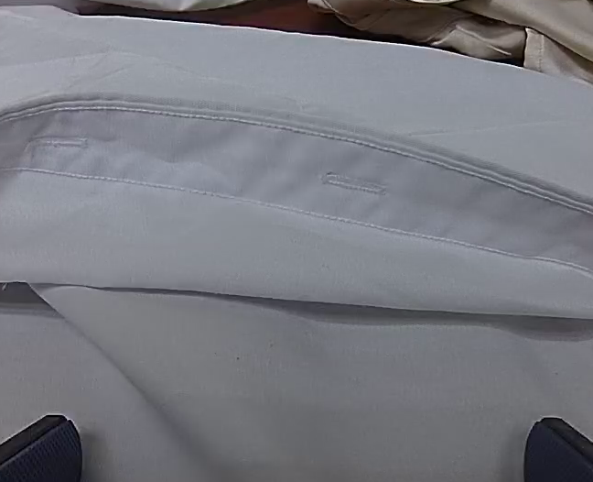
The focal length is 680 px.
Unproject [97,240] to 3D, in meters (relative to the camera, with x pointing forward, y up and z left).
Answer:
(0.177, 0.000, 0.052)

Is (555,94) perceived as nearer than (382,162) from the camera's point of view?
No

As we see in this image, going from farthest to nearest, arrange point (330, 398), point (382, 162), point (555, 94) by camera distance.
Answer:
point (555, 94) → point (382, 162) → point (330, 398)

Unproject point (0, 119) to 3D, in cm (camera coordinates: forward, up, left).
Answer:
(17.2, 3.3, 8.0)

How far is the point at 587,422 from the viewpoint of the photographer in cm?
14.4

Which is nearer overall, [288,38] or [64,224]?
[64,224]

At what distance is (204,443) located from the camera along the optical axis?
5.75 inches

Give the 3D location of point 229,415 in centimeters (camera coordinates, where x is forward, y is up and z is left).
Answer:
(14.9, -3.9, 1.5)

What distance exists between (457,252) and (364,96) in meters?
0.106

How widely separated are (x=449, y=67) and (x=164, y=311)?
0.175 m

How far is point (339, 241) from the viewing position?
17.8 centimetres

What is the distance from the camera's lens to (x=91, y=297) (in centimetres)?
17.0

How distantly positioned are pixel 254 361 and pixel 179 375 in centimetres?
1.8

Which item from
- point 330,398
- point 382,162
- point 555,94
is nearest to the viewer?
point 330,398

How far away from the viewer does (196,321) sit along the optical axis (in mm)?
167

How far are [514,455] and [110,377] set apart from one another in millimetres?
95

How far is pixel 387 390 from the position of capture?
0.506 feet

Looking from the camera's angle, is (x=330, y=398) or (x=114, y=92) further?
(x=114, y=92)

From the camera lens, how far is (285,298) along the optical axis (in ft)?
0.560

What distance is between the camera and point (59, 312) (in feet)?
0.552

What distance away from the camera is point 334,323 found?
0.168m

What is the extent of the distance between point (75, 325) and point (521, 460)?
0.111m

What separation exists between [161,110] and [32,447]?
0.322 ft
